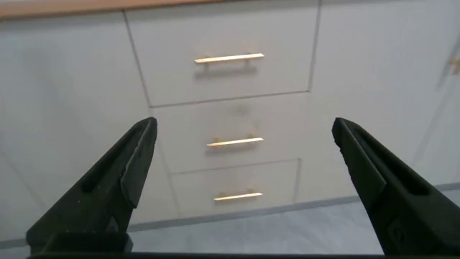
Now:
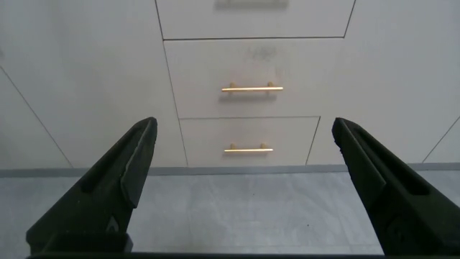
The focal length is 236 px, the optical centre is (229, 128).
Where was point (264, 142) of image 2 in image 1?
[251, 187]
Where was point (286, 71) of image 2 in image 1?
[263, 123]
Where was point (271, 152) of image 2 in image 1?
[260, 195]
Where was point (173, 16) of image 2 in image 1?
[158, 88]
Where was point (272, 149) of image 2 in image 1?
[260, 193]
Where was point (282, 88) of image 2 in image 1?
[261, 139]
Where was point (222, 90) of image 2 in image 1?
[207, 145]
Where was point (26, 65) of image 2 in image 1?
[21, 141]
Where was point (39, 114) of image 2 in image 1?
[31, 184]
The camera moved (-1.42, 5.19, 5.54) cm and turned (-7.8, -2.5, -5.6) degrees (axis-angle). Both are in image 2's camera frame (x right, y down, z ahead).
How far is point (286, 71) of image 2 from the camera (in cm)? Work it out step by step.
In image 1: (263, 123)
Lens distortion: small
With the camera's turn undone = (263, 123) rotated by (7.8, 2.5, 5.6) degrees = (276, 94)
Shift in y = 94 - 71 = 23 px
Pixels from centre = 94 - 128 = -34 px
Depth = (focal length * move down - pixels from centre * move ahead) / shift = (236 * 5.19 - (-34) * 5.54) / 23 = (1224.84 - (-188.36)) / 23 = 1413.2 / 23 = 61.4 cm
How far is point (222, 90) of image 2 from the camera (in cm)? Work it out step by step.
In image 1: (207, 145)
Lens distortion: small
With the camera's turn undone = (207, 145) rotated by (7.8, 2.5, 5.6) degrees = (217, 111)
Shift in y = 111 - 90 = 21 px
Pixels from centre = 111 - 128 = -17 px
Depth = (focal length * move down - pixels from centre * move ahead) / shift = (236 * 5.19 - (-17) * 5.54) / 21 = (1224.84 - (-94.18)) / 21 = 1319.02 / 21 = 62.8 cm
